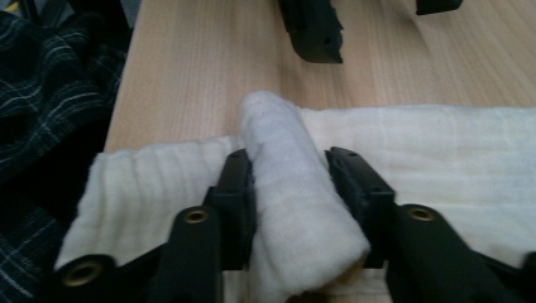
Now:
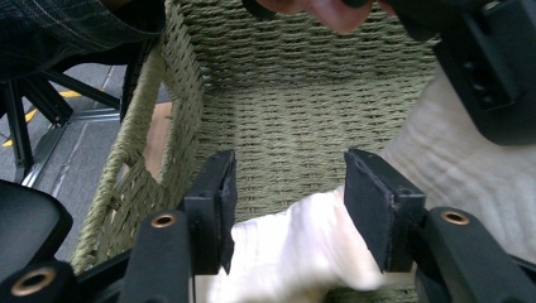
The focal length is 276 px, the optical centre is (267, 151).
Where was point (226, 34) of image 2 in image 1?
out of view
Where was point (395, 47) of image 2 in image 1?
out of view
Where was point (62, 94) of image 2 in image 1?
out of view
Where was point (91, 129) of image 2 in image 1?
out of view
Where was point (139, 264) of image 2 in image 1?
on the gripper
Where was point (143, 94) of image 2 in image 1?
out of view
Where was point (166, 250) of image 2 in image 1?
on the gripper
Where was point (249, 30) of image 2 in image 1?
out of view
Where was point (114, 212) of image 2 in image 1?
out of view
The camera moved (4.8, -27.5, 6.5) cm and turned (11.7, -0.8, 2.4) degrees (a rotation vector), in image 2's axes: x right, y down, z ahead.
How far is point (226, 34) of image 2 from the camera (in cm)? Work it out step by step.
Match in image 1: out of view, so can't triangulate
Depth by eye: about 26.6 cm
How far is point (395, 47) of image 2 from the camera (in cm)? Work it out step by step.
Match in image 1: out of view, so can't triangulate
Depth by eye: about 29.0 cm
